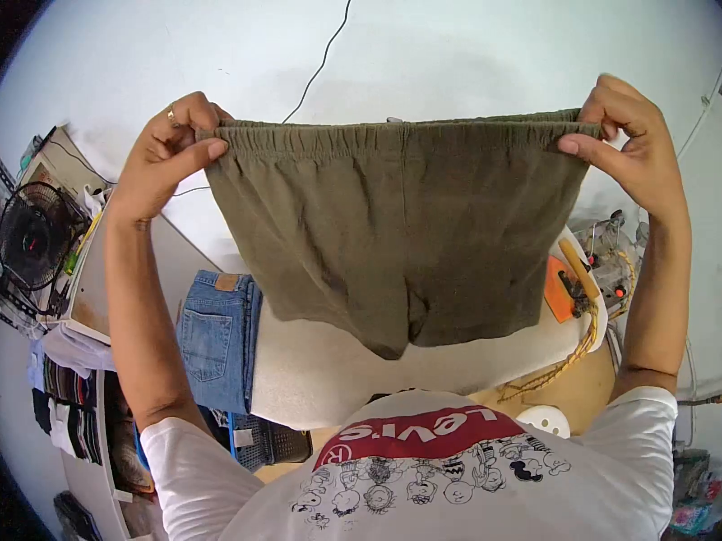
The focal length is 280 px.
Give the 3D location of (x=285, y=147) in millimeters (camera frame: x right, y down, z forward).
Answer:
(-56, -88, 182)

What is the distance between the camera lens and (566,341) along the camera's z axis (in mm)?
533

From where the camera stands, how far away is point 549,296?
0.562 metres

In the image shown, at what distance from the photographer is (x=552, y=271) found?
58.6 cm

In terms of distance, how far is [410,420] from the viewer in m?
0.272

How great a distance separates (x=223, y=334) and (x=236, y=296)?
10.3cm

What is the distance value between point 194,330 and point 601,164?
82.3 cm

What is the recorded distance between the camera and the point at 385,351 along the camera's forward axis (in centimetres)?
41.4

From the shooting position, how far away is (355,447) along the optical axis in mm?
219

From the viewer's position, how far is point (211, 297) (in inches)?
25.96

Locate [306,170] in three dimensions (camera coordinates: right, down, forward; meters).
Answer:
(-0.042, -0.075, 0.197)

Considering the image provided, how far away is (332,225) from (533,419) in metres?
1.025

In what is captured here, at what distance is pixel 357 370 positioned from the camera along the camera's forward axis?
0.590 m

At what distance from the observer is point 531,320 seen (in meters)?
0.361

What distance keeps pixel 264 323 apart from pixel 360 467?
0.505 m

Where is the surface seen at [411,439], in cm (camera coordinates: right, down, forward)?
(4.6, 16.8, 23.4)

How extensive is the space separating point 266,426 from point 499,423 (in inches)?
39.16

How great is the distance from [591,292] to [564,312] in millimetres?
89
